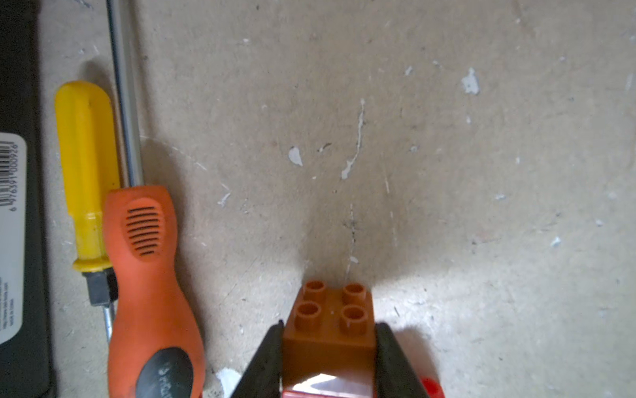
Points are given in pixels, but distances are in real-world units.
Straight-line distance, the point at (64,239) to the point at (42,327): 0.043 meters.
Straight-line distance, the orange end brick near (330,322) to the point at (19,397): 0.158 meters.
Straight-line distance, the point at (499,213) to the point at (421,69): 0.061 meters.
Straight-line distance, the point at (115,357) to the point at (357,131): 0.123 meters.
Measured from the camera, the farther of the point at (64,239) and the orange end brick near (330,322) is the point at (64,239).
The depth offset of the point at (42,327) relative to the point at (421,69) is 0.042 meters.
